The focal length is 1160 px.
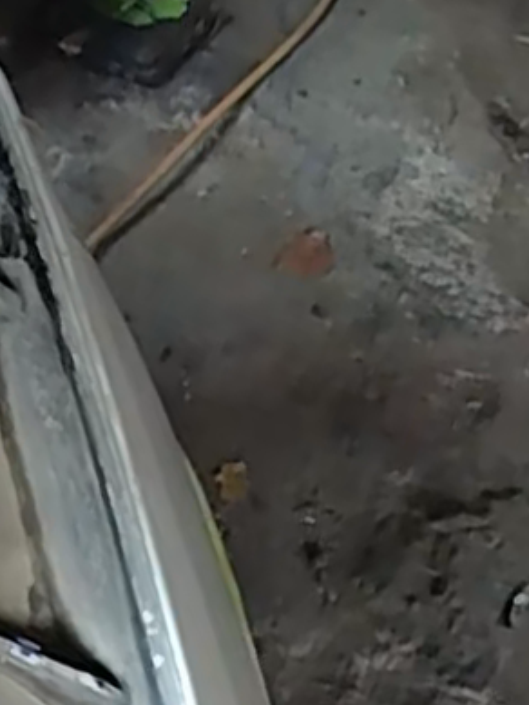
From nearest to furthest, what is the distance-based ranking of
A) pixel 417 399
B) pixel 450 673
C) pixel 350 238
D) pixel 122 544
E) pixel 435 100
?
pixel 122 544 < pixel 450 673 < pixel 417 399 < pixel 350 238 < pixel 435 100

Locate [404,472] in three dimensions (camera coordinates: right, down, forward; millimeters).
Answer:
(87, 73, 739)

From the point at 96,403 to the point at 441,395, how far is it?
23.87 inches

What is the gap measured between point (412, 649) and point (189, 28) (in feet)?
1.667

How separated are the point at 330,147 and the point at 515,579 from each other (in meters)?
0.359

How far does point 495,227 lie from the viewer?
2.871ft

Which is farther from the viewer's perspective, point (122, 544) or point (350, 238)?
point (350, 238)

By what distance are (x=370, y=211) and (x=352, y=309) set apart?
3.31 inches

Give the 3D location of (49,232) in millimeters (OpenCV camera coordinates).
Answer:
(-35, -20, 188)

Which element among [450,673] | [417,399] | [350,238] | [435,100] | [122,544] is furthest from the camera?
[435,100]

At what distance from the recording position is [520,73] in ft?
3.183

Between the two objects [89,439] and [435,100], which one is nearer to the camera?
[89,439]

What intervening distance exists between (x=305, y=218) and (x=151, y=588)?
2.297 ft

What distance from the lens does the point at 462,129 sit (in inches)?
36.69

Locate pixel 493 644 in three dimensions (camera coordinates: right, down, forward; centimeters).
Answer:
(12.5, 15.9, 66.2)

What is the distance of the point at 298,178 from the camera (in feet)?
2.885

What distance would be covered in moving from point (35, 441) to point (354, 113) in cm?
75.6

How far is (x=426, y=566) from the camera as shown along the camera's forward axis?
2.285ft

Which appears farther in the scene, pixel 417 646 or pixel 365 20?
pixel 365 20

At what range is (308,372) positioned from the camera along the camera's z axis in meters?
0.789

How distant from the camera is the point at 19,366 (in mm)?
192

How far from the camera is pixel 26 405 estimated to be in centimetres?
19.1

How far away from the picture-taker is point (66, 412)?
0.186 meters
